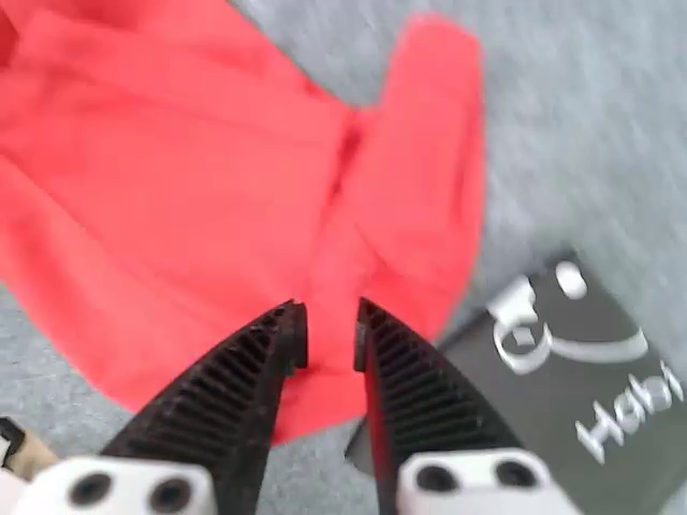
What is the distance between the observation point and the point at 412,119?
0.200 m

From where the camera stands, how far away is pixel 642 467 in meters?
0.250

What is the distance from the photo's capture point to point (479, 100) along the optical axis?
0.199m

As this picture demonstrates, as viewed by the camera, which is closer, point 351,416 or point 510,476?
point 510,476

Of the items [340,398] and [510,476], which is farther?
[340,398]

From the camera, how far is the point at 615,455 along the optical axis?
0.249 m

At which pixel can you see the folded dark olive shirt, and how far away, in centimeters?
(558, 376), 23.4 centimeters

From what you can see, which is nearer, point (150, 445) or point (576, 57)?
point (150, 445)

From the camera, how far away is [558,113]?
0.664ft

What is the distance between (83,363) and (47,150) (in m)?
0.101

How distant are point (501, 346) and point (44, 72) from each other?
22.6cm

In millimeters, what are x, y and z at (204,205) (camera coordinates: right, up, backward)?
(-57, 19, -210)

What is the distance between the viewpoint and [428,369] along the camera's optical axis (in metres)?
0.106

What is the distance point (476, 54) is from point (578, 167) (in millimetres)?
67

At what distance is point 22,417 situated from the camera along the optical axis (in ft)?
0.814

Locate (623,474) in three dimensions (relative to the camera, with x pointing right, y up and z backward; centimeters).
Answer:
(14.8, -11.6, -25.3)

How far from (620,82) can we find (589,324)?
10.7 cm

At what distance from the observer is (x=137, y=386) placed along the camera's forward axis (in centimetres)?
24.1
